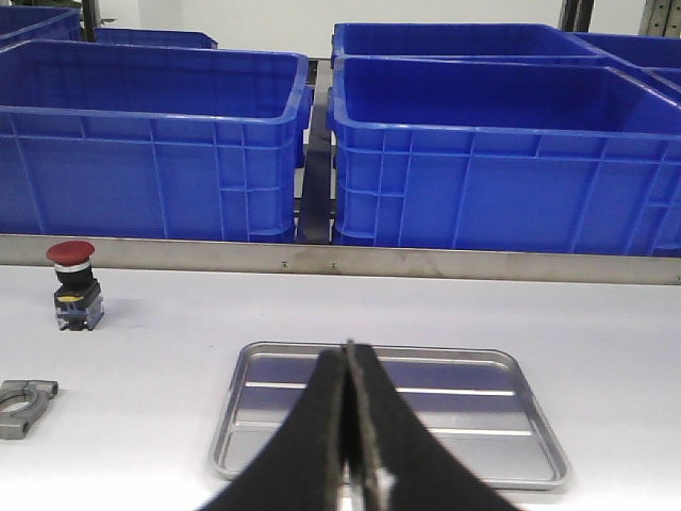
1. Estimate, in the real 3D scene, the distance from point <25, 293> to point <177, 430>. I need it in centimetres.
28 centimetres
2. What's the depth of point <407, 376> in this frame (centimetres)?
44 centimetres
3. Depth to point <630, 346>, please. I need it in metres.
0.50 metres
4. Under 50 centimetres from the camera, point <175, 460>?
yes
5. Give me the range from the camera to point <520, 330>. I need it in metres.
0.52 metres
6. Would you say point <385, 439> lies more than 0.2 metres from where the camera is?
no
